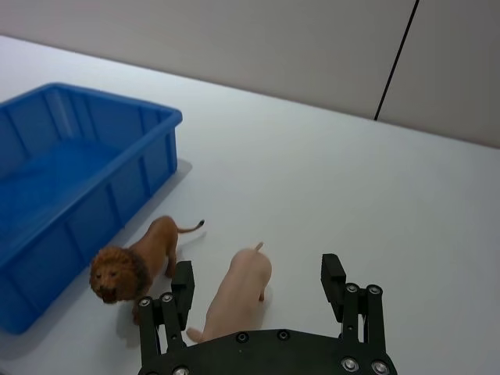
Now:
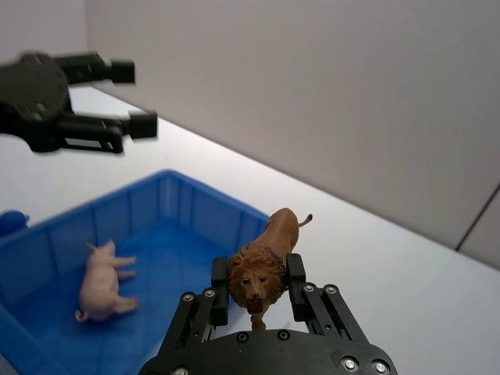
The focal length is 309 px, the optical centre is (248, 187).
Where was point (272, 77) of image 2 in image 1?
out of view
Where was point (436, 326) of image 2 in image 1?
[348, 180]
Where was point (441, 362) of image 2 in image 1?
[350, 206]
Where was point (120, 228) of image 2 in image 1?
[11, 152]
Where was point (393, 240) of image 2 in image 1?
[312, 120]
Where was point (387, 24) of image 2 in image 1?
out of view
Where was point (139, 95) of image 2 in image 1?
[26, 27]
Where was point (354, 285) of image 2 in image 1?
[271, 162]
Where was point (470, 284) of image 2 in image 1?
[383, 143]
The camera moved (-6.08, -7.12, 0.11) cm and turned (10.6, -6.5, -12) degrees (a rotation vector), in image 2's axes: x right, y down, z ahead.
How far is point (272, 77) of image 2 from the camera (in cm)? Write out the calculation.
Same point in image 1: out of view, so can't triangulate
Depth by eye ≈ 56.8 cm
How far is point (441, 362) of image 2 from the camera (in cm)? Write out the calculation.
Same point in image 1: (350, 206)
Lens distortion: small
With the camera's turn undone = (350, 206) rotated by (-10.6, 6.5, 12) degrees = (382, 293)
Parallax in y = 293 − 362 = -69 px
Pixels from centre = 293 − 187 = 106 px
Depth = (focal length × move down − pixels from centre × move ahead) ÷ parallax = (309 × (-7.12) − 106 × 0.11) ÷ (-69) = (-2200.08 − 11.66) ÷ (-69) = -2211.74 ÷ (-69) = 32.1 cm
